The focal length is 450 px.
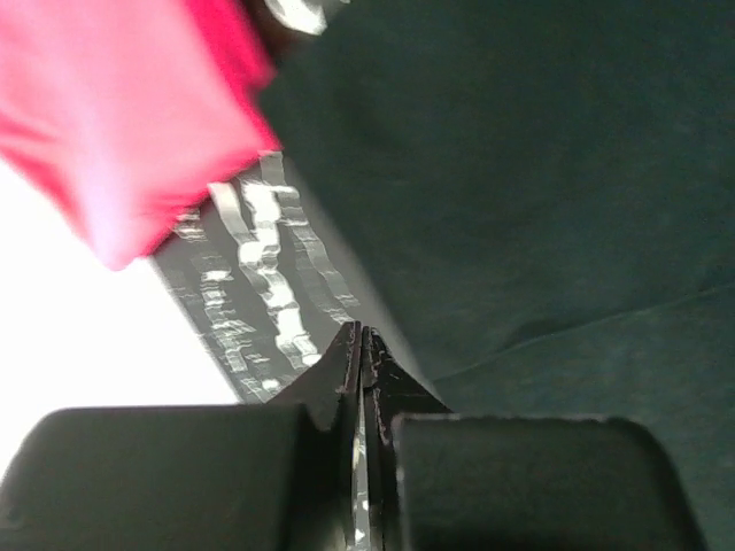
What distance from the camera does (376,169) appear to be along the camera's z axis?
0.178 metres

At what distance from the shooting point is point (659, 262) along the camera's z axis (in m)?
0.136

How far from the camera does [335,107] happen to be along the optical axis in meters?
0.176

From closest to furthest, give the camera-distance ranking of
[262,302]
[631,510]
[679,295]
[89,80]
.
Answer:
1. [631,510]
2. [679,295]
3. [89,80]
4. [262,302]

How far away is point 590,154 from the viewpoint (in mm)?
134

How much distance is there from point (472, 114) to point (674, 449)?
0.138 metres

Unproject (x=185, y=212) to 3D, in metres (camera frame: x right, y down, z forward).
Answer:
(-0.108, -0.039, 0.263)

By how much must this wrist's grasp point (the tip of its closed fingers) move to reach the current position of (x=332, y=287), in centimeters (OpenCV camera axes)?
(-1.6, -1.5, 7.2)

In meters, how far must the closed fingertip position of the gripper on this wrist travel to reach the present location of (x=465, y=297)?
0.053

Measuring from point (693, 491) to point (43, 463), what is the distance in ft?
0.658

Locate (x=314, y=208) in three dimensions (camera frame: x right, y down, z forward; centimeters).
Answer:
(-2.5, -3.3, 20.6)

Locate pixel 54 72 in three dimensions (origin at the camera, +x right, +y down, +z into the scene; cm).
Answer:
(-15.6, -10.3, 22.0)

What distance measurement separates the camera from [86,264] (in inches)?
13.35

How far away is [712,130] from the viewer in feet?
0.380

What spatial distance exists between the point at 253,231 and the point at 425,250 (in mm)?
102

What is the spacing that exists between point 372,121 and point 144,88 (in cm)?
9.8

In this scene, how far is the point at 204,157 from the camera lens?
19.7 centimetres

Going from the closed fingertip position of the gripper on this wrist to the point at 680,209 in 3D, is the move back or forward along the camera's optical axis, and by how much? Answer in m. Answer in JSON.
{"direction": "back", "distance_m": 0.022}

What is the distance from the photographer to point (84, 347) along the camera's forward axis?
32.4cm

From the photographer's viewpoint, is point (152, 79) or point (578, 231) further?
point (152, 79)

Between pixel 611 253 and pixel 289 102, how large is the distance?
131 mm

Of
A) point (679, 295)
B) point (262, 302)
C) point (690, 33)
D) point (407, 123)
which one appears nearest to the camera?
point (690, 33)

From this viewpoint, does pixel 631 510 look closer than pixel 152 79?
Yes

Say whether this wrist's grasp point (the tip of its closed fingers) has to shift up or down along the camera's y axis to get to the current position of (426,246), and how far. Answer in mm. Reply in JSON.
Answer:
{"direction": "up", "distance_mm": 33}

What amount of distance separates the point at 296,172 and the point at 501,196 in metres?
0.094

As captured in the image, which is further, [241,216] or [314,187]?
[241,216]

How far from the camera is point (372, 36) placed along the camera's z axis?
0.155 metres
